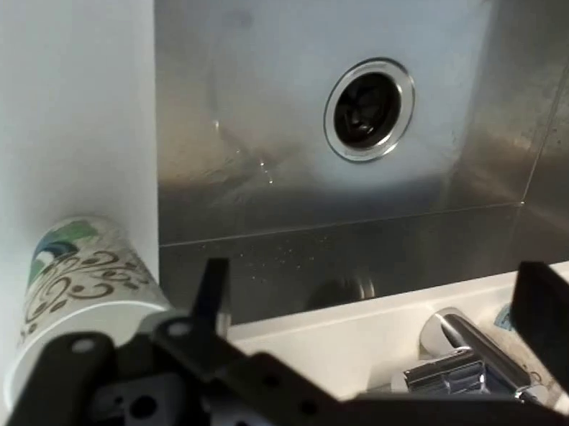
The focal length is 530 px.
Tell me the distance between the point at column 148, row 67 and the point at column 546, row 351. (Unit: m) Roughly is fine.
Straight line: 0.25 m.
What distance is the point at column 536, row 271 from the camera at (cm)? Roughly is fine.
Somewhere near 15 cm.
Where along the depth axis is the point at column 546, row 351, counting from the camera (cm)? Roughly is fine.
The point at column 546, row 351 sits about 14 cm away.
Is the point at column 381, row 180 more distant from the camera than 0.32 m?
yep
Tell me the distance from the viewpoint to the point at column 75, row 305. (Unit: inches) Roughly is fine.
Maybe 9 in.
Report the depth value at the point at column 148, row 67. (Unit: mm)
Close to 303 mm.
